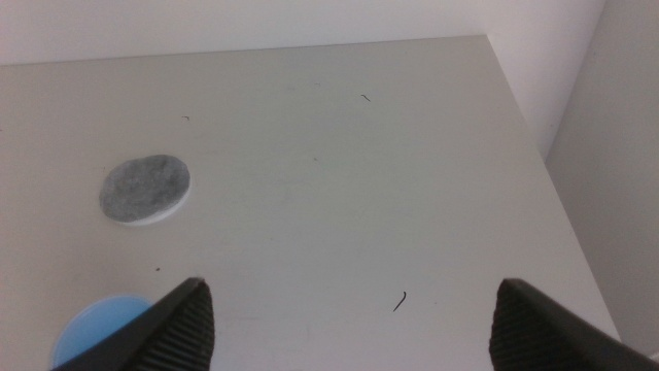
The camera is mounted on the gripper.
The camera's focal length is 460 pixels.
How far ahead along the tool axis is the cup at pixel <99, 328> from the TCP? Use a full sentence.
Ignoring sideways offset, the cup at pixel <99, 328> is ahead of the fingertips along the tool axis by 14.5 cm.
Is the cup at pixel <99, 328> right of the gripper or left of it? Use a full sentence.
With respect to the fingers, the cup at pixel <99, 328> is located on the left.
